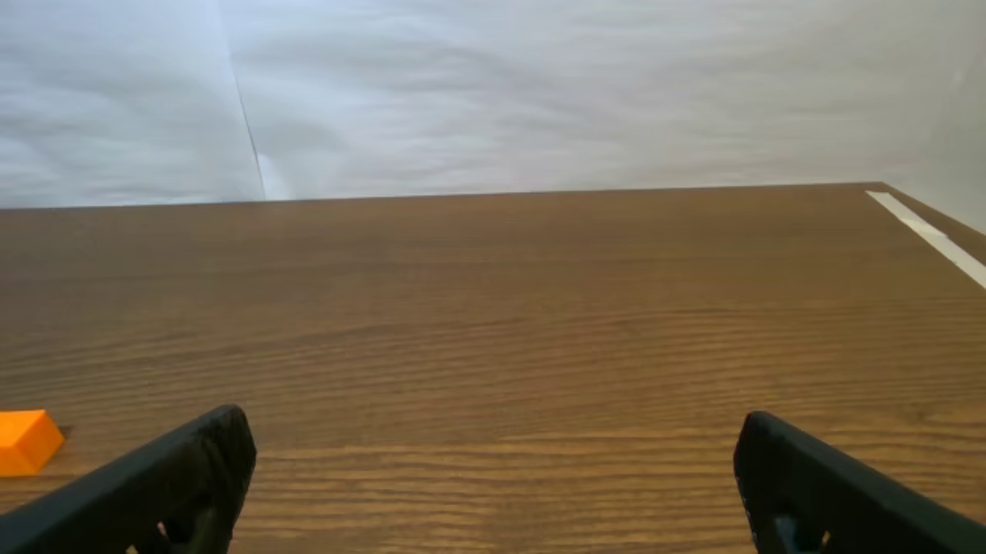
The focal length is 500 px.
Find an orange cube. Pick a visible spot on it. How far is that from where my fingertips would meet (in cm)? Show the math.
Where the fingertips would meet: pixel (496, 431), depth ≈ 9.8 cm
Orange cube: pixel (33, 439), depth ≈ 28.8 cm
Forward = object depth - fingertip depth = 28.8 - 9.8 = 19.0 cm
Right of the fingertips ≈ -26.7 cm
Down from the fingertips ≈ 6.2 cm
Distance = √(forward² + right² + down²) = √(19.0² + (-26.7)² + 6.2²) = 33.4 cm
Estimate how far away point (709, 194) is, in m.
0.611
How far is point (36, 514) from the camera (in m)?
0.060
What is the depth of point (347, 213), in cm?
58.1
